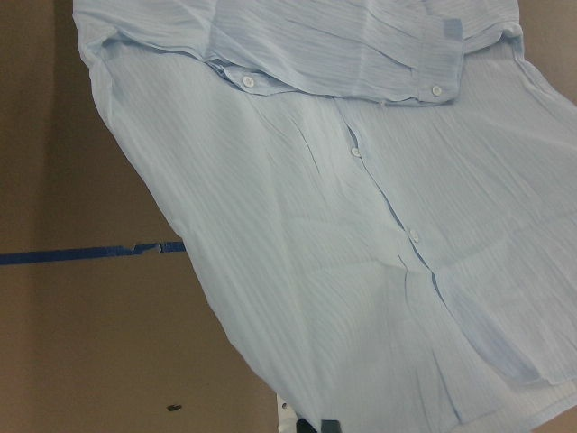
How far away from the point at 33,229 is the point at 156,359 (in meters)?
0.154

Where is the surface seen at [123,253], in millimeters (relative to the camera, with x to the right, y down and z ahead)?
(-149, 31, 378)

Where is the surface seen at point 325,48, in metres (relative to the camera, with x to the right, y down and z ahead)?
(0.036, -0.172, 0.422)

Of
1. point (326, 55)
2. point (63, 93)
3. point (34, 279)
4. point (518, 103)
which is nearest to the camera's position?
point (34, 279)

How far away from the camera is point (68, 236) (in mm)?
365

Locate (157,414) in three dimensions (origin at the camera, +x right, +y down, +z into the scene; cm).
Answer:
(-11.5, 17.1, 36.7)

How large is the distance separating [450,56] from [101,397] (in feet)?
1.629

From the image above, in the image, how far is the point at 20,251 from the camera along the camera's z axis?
0.354 metres

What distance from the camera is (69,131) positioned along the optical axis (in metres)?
0.369

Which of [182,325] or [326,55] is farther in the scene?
[326,55]

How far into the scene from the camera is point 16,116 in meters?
0.359

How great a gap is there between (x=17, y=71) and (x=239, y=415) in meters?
0.360

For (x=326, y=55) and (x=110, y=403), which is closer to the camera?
(x=110, y=403)

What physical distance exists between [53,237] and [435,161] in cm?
37.4

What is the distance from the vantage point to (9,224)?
0.355 metres

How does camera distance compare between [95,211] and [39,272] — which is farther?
[95,211]

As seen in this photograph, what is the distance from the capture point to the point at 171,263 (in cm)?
37.3

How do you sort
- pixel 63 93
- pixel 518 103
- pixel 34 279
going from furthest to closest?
pixel 518 103 → pixel 63 93 → pixel 34 279

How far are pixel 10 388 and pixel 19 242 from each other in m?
0.120

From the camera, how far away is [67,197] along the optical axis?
36.8 cm

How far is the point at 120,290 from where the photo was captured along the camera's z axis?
1.191 feet

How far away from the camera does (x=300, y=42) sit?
16.25 inches

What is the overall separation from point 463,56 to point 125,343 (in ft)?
1.478
